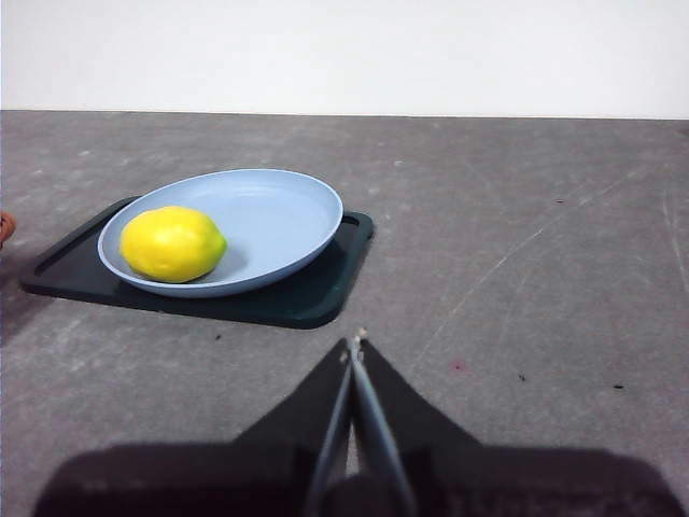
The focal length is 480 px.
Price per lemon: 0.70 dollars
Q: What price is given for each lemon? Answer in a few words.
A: 0.70 dollars
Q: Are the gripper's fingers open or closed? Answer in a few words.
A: They look closed.
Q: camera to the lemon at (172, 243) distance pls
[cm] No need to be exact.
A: 34 centimetres
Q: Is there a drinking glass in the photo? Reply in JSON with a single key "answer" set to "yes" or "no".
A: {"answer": "no"}
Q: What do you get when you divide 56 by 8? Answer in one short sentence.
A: Dividing 56 by 8 gives 7.
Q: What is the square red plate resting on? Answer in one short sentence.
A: The plate is actually round and light blue, and it rests on a flat dark tray.
